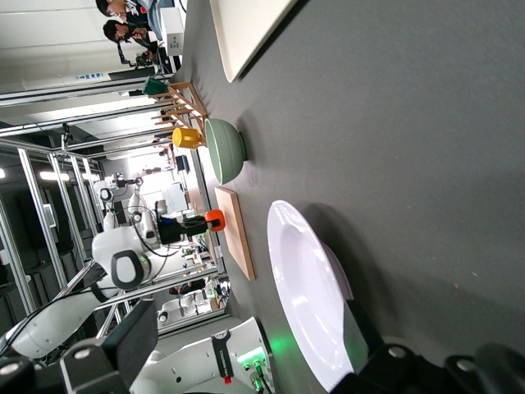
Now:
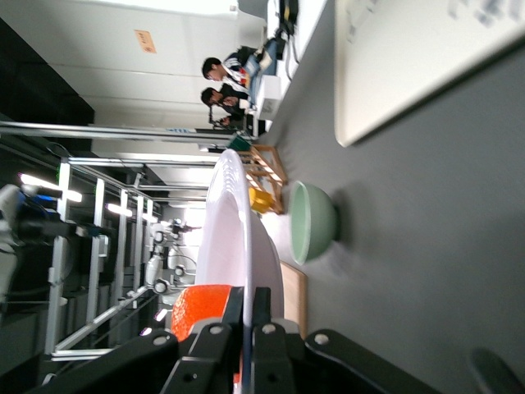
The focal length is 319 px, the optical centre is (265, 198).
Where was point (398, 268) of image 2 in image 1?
[278, 171]
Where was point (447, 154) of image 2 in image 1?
[283, 86]
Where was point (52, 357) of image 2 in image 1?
hidden
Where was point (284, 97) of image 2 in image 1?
[184, 32]
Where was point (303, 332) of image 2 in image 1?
[244, 238]
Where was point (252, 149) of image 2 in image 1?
[169, 89]
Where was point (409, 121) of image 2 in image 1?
[262, 60]
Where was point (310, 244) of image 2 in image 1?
[222, 169]
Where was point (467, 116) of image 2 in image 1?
[286, 58]
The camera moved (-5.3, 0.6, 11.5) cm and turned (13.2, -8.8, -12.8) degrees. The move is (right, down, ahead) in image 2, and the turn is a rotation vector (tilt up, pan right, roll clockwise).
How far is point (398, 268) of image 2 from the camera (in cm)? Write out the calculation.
In image 1: (278, 171)
Lens distortion: small
Without the rotation = (278, 171) rotated by (-13.2, 8.8, 12.8) degrees = (325, 254)
Shift in x = 325 - 398 = -73 px
Pixels from centre = 325 - 265 = 60 px
Depth = (focal length · move right - pixels from centre · move ahead) / shift = (319 · (-5.3) - 60 · 11.5) / (-73) = (-1690.7 - 690) / (-73) = -2380.7 / (-73) = 32.6 cm
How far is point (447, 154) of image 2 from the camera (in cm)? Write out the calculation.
In image 1: (283, 86)
Lens distortion: small
Without the rotation = (283, 86) rotated by (-13.2, 8.8, 12.8) degrees = (347, 173)
Shift in x = 347 - 447 = -100 px
Pixels from centre = 347 - 265 = 82 px
Depth = (focal length · move right - pixels from centre · move ahead) / shift = (319 · (-5.3) - 82 · 11.5) / (-100) = (-1690.7 - 943) / (-100) = -2633.7 / (-100) = 26.3 cm
